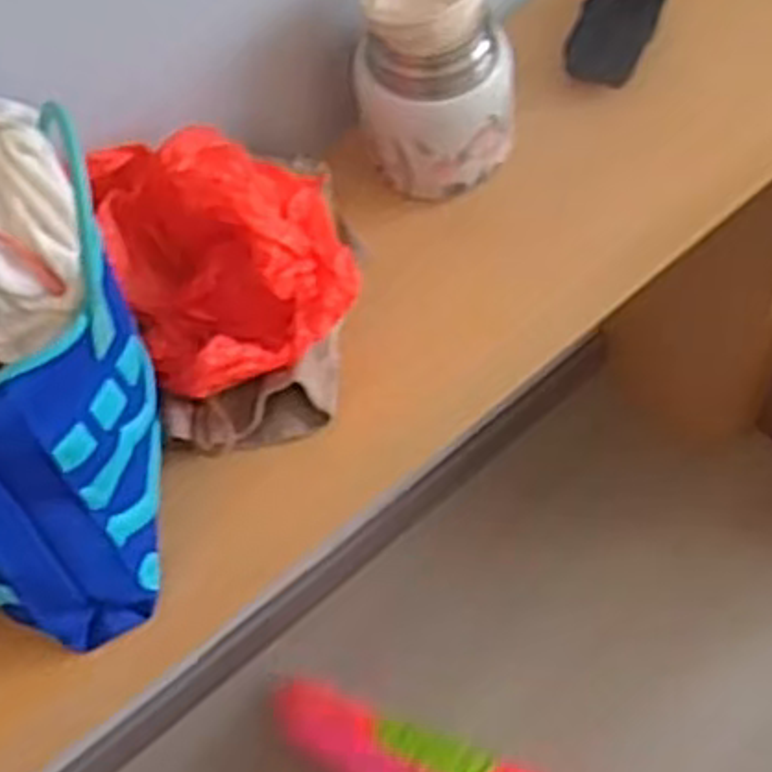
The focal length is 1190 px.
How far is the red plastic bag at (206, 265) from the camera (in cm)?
68.2
